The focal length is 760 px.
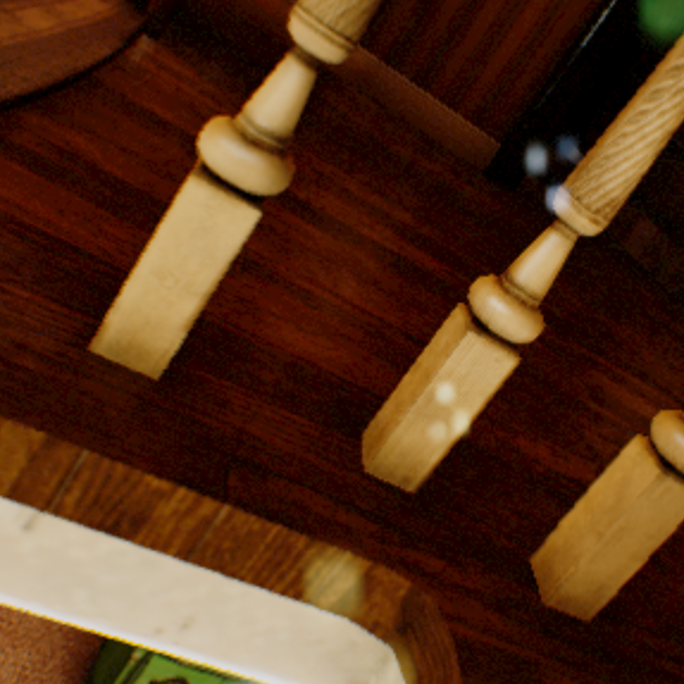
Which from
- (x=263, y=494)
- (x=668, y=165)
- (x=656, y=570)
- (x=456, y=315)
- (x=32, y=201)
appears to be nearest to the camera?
(x=263, y=494)

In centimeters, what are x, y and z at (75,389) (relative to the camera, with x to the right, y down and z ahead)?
(-25, 4, 82)

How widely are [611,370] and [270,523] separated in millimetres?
1453

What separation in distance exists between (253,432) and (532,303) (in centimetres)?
35

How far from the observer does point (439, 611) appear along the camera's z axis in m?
0.82

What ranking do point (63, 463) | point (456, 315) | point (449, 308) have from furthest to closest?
point (449, 308)
point (456, 315)
point (63, 463)

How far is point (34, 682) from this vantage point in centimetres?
453

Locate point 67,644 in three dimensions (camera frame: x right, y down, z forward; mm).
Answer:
(-1475, 1700, 4797)

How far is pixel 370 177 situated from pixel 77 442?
1.61m

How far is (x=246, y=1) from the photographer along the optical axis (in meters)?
3.28

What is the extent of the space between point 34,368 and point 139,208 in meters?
0.47

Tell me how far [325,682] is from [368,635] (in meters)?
0.11

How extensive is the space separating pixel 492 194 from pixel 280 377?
8.04ft

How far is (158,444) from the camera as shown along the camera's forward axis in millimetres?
814

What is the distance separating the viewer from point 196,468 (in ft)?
2.67

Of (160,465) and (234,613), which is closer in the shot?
(160,465)

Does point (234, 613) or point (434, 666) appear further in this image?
point (234, 613)

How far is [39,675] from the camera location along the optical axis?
457 cm

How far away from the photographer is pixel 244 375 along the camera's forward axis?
1000 mm

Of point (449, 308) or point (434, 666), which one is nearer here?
point (434, 666)

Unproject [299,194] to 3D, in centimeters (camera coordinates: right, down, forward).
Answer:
(-8, -33, 172)

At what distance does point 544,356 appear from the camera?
1767 mm

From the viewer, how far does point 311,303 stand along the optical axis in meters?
1.28
